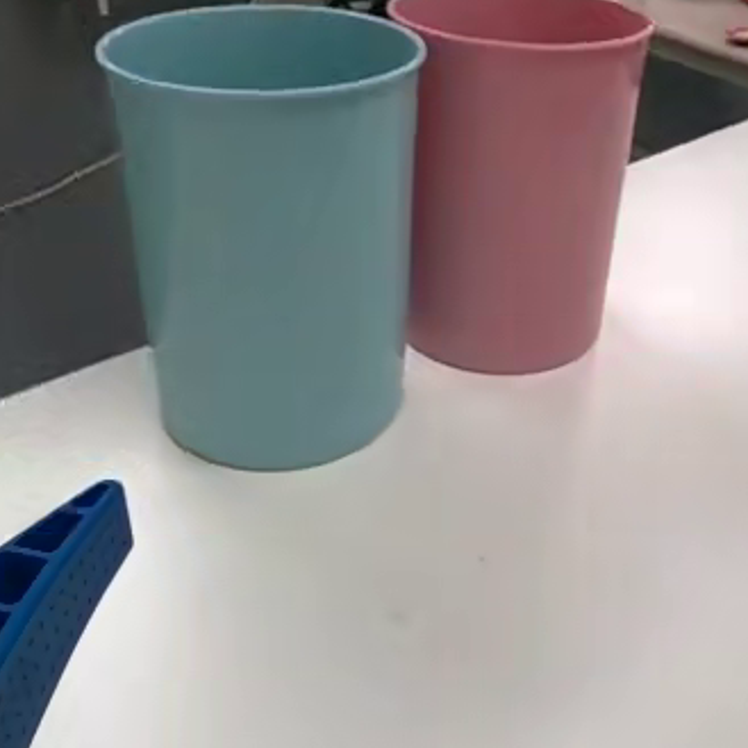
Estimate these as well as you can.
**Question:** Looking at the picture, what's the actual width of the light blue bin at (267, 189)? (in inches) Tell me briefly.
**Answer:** 5.5 inches or so.

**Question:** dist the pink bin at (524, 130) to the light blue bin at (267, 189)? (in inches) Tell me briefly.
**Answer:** Around 6.3 inches.

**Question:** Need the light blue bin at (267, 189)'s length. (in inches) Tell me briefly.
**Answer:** Somewhere around 10.5 inches.

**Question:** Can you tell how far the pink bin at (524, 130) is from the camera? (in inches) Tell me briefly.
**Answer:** The camera is 19.8 inches from the pink bin at (524, 130).

